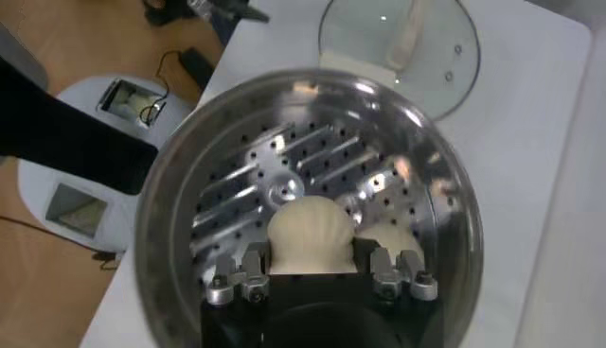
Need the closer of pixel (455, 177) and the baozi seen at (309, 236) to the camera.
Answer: The baozi seen at (309, 236).
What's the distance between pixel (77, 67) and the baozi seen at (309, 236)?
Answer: 1570mm.
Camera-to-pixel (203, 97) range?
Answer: 511mm.
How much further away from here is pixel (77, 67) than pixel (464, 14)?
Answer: 765mm.
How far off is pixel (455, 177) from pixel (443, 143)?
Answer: 34mm.
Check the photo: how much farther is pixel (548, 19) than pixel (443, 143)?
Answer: 285mm.
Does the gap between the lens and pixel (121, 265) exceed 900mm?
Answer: No.
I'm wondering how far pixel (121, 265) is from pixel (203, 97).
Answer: 287mm.
